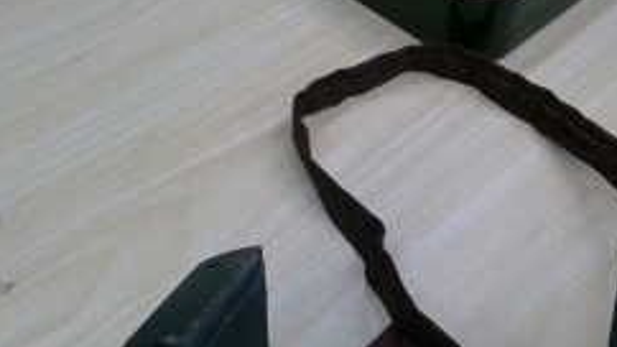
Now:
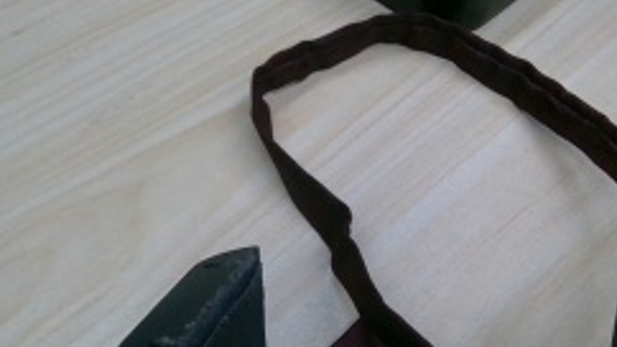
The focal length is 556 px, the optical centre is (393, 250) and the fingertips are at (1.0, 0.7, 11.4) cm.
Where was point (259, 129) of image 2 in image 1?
[299, 148]
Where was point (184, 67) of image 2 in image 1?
[229, 91]
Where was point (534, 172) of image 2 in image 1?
[554, 192]
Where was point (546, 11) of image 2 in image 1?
[565, 43]
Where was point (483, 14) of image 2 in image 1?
[506, 45]
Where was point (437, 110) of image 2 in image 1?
[463, 134]
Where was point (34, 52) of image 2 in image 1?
[92, 76]
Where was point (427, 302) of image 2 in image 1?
[454, 311]
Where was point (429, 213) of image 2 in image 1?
[456, 228]
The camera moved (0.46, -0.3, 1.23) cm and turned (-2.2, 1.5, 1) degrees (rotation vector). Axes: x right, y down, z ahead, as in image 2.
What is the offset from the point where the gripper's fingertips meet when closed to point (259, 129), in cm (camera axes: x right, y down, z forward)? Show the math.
In image 1: (299, 148)
Lens distortion: small
Without the rotation = (299, 148) rotated by (2.2, -1.5, -1) degrees = (281, 127)
Disparity in x = 281 − 259 = 22 px
Pixels from centre = 281 − 393 = -112 px
Depth = (focal length × move right − pixels from centre × move ahead) ÷ disparity = (556 × 0.46 − (-112) × 1.23) ÷ 22 = (255.76 − (-137.76)) ÷ 22 = 393.52 ÷ 22 = 17.9 cm
Right of the camera = (x − centre x) × depth ÷ focal length = (259 − 393) × 17.9 ÷ 556 = -4.3 cm
Down from the camera = (y − centre y) × depth ÷ focal length = (129 − 250) × 17.9 ÷ 556 = -3.9 cm
From the fingertips = (right, down, depth) − fingertips = (-4.3, -3.9, 17.9) − (1.0, 0.7, 11.4) = (-5.3, -4.6, 6.5) cm
Between the fingers? no
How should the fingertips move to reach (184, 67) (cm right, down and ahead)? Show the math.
In image 1: (229, 91)
Lens distortion: small
Without the rotation = (229, 91) rotated by (2.2, -1.5, -1) degrees = (208, 69)
Disparity in x = 208 − 184 = 24 px
Pixels from centre = 208 − 393 = -185 px
Depth = (focal length × move right − pixels from centre × move ahead) ÷ disparity = (556 × 0.46 − (-185) × 1.23) ÷ 24 = (255.76 − (-227.55)) ÷ 24 = 483.31 ÷ 24 = 20.1 cm
Right of the camera = (x − centre x) × depth ÷ focal length = (184 − 393) × 20.1 ÷ 556 = -7.6 cm
Down from the camera = (y − centre y) × depth ÷ focal length = (67 − 250) × 20.1 ÷ 556 = -6.6 cm
From the fingertips = (right, down, depth) − fingertips = (-7.6, -6.6, 20.1) − (1.0, 0.7, 11.4) = (-8.6, -7.3, 8.7) cm
Between the fingers? no
